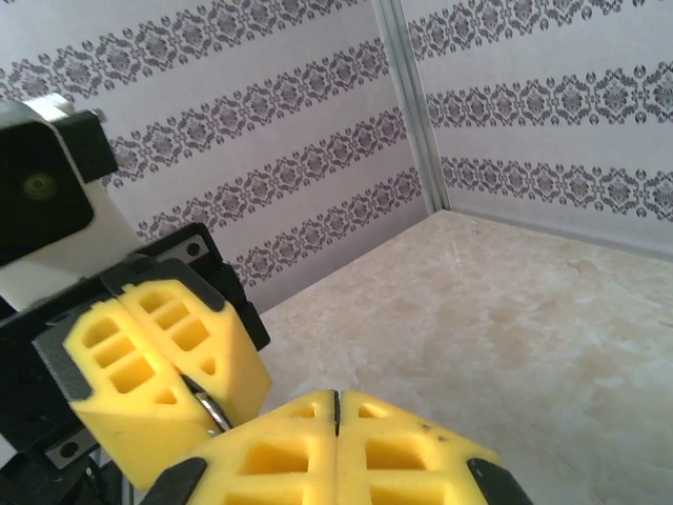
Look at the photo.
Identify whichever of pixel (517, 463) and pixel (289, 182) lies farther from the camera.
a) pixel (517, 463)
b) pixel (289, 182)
b
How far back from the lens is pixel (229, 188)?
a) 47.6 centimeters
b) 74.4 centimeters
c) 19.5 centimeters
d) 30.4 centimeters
b
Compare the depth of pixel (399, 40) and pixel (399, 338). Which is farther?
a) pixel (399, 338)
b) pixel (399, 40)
b
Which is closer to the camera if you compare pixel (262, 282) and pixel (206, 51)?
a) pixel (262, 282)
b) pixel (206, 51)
b
